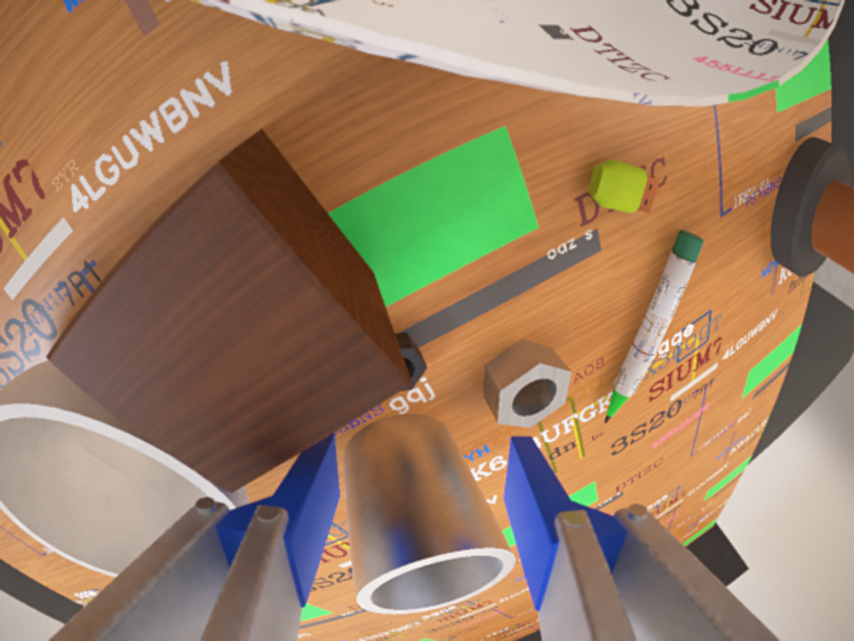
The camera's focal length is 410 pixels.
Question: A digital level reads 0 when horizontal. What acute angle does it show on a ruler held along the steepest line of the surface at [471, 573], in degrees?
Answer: approx. 88 degrees

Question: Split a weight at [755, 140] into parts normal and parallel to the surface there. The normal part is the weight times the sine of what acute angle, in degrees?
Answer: approx. 90 degrees

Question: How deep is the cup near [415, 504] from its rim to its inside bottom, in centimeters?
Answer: approx. 6.5 cm

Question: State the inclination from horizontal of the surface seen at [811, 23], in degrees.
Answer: approx. 89 degrees

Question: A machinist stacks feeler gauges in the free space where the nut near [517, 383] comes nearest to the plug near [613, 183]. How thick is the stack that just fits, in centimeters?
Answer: approx. 6.2 cm

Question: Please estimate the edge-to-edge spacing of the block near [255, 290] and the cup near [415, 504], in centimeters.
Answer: approx. 5.2 cm

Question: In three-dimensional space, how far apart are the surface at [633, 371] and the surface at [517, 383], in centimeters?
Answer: approx. 7.3 cm

